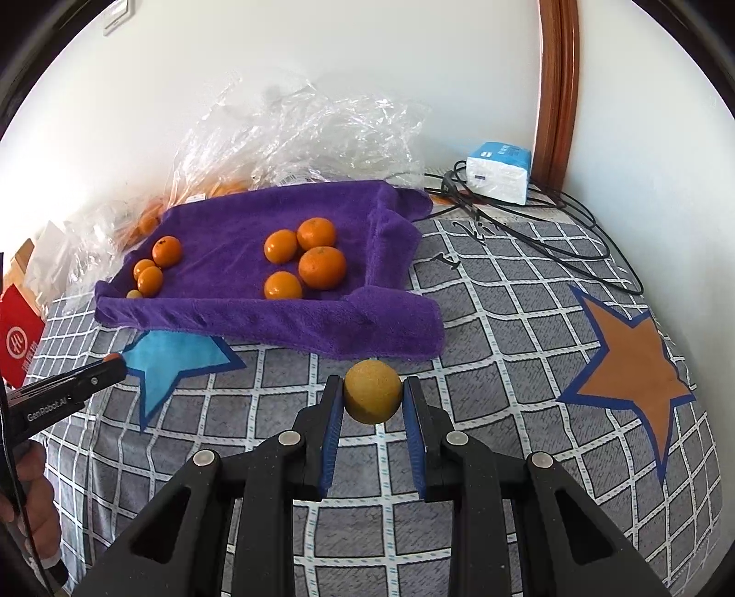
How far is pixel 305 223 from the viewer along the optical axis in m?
0.265

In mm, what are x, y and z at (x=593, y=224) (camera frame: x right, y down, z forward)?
(346, -139, 329)

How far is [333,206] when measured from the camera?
1.070 feet

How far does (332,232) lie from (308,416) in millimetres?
212

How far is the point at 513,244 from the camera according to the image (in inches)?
10.99

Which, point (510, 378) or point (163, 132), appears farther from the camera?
point (163, 132)

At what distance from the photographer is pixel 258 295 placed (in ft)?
0.795

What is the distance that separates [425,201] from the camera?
1.029 ft

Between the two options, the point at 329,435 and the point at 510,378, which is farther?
the point at 510,378

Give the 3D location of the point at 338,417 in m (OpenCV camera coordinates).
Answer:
(-0.012, 0.037, 0.096)

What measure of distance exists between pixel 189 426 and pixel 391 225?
0.230m

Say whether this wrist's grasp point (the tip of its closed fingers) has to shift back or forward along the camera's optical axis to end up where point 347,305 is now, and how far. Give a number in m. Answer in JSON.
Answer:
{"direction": "forward", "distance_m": 0.053}

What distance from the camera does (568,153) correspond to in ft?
1.226

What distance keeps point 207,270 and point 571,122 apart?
2.039 feet

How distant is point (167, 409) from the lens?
0.561ft

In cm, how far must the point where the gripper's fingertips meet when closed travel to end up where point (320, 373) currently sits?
7.2

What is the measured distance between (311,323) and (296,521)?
128 mm

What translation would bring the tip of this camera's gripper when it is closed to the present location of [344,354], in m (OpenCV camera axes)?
(-0.021, -0.008, 0.066)

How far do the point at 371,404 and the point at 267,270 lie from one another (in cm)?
20.6

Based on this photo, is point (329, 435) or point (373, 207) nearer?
point (329, 435)

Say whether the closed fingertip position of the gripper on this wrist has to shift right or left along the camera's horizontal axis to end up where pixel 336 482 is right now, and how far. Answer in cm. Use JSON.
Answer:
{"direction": "left", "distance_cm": 2.2}

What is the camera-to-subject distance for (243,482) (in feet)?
0.200

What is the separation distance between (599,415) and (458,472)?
15.8 cm

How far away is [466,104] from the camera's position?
37.6cm

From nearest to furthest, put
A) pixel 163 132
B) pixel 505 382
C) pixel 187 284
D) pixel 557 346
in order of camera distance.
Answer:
pixel 505 382, pixel 557 346, pixel 187 284, pixel 163 132

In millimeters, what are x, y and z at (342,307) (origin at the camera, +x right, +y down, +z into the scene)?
(-19, -3, 182)

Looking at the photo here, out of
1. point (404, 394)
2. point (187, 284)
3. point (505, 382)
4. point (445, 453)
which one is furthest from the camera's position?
point (187, 284)
